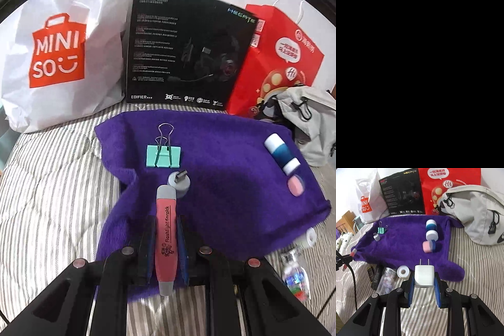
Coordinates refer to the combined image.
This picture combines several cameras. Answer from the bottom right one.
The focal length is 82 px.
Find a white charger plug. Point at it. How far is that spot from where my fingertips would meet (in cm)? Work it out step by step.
Where the fingertips would meet: pixel (425, 275), depth ≈ 12.9 cm
White charger plug: pixel (424, 276), depth ≈ 10.4 cm
Forward = object depth - fingertip depth = 10.4 - 12.9 = -2.5 cm
Right of the fingertips ≈ -0.1 cm
Down from the fingertips ≈ -0.7 cm
Total distance = √(forward² + right² + down²) = √((-2.5)² + (-0.1)² + (-0.7)²) = 2.6 cm
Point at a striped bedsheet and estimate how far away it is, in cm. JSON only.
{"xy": [483, 269], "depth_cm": 17.9}
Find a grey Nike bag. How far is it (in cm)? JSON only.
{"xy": [489, 216], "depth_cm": 14.2}
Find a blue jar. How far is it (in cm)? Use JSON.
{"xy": [431, 225], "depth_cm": 24.5}
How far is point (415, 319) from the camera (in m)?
0.136
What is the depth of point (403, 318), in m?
0.137
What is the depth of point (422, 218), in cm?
29.4
